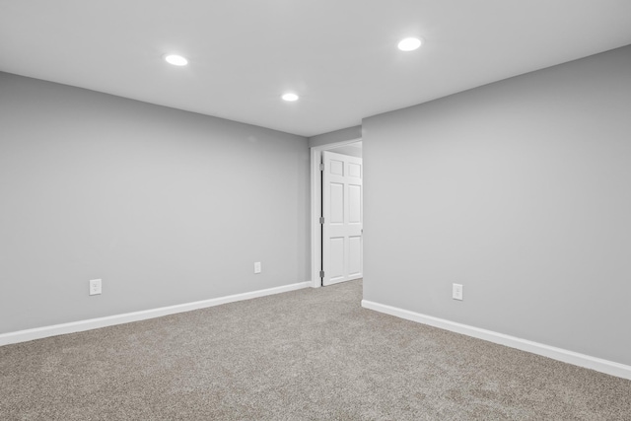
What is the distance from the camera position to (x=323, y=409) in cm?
175

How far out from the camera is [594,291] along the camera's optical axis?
2236mm

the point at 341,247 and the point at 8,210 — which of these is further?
the point at 341,247

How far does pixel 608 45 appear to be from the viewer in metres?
2.13

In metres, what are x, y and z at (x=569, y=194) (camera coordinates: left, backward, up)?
(-1.81, -2.34, 0.11)

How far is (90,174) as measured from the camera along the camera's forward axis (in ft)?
9.72

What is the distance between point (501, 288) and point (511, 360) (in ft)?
1.83

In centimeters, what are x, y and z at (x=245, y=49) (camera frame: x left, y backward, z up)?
(48, -221, 109)

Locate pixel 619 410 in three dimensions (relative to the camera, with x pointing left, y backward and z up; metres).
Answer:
(-1.63, -1.75, -1.07)

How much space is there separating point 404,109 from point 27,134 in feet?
11.1

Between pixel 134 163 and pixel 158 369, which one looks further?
pixel 134 163

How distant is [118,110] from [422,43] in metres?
2.76

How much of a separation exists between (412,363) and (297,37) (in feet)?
7.58

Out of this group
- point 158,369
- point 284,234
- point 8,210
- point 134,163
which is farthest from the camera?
point 284,234

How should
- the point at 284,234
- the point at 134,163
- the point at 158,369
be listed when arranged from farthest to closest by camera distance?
the point at 284,234 > the point at 134,163 > the point at 158,369

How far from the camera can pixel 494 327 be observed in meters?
2.71

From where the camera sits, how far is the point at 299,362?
231cm

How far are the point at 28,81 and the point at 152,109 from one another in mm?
956

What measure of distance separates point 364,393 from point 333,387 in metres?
0.19

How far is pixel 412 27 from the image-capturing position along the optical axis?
1939 mm

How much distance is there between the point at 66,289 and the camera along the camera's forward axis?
2840 millimetres

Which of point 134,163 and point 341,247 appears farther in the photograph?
point 341,247

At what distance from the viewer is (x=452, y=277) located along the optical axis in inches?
118
